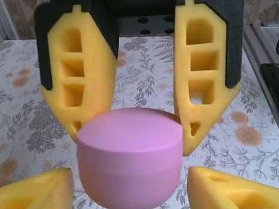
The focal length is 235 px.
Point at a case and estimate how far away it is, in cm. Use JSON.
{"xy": [130, 158], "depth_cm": 7.0}
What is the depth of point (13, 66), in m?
0.619
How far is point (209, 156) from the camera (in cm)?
35.8
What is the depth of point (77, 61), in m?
0.103
